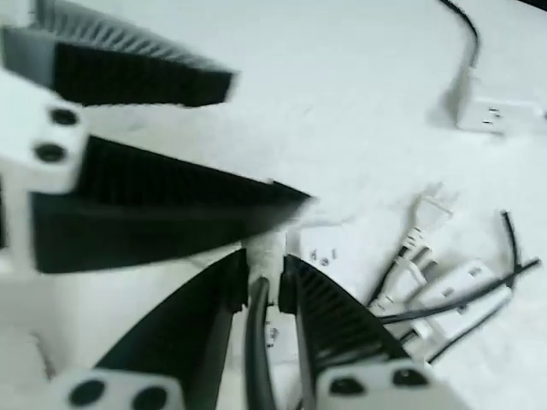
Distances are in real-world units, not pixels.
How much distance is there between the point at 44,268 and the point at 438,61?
35.6 centimetres

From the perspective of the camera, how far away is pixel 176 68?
0.404ft

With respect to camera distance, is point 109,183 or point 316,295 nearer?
point 109,183

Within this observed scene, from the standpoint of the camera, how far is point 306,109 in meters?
0.327

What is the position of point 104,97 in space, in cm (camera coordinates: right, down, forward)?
(-5.1, -3.2, 12.2)

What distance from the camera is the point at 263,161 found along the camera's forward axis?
0.975ft

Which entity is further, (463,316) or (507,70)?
(507,70)

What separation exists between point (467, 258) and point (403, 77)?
0.172 metres

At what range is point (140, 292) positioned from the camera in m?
0.244

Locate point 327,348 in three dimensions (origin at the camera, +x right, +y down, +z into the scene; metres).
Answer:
(0.013, 0.033, 0.086)

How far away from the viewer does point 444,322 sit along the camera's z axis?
21.3cm

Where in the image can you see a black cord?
(255,329)

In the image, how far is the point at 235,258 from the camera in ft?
0.426

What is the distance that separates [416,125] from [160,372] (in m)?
0.287

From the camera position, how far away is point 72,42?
107mm

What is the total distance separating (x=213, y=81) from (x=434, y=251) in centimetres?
18.6

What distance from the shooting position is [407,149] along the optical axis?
0.300 m

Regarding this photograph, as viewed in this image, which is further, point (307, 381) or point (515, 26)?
point (515, 26)
